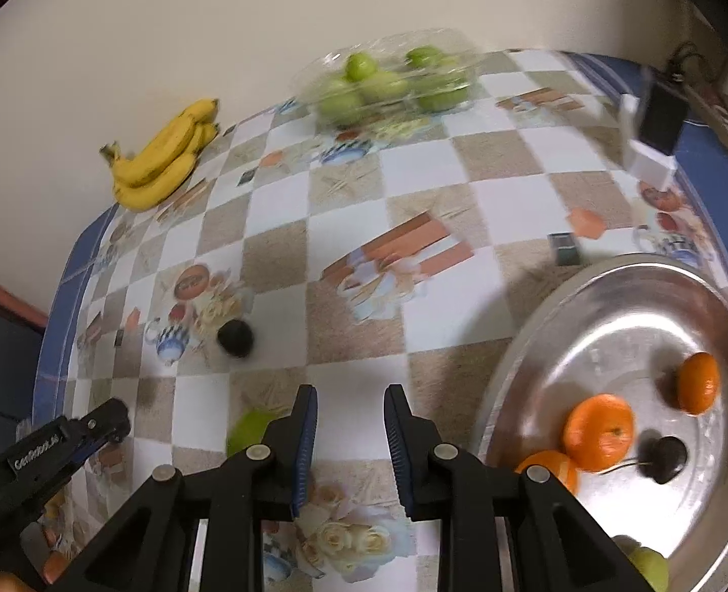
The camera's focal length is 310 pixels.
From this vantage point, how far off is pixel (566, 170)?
19.8 cm
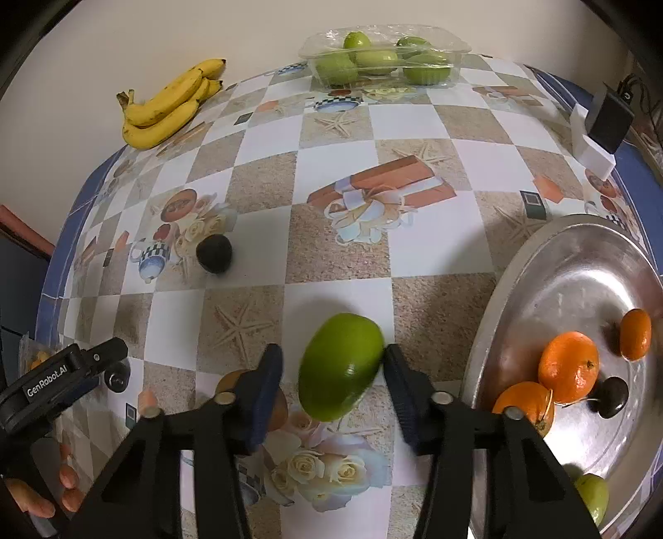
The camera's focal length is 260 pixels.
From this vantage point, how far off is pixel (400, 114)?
19.3 cm
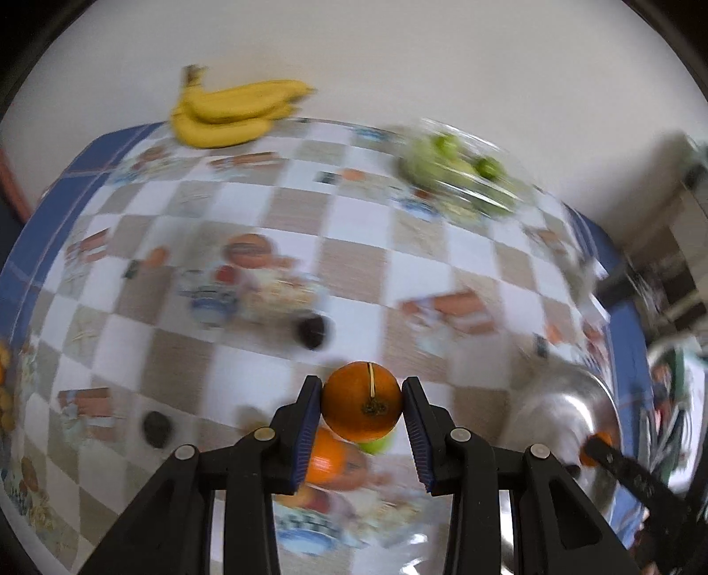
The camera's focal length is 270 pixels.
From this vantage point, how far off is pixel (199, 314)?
20.5 cm
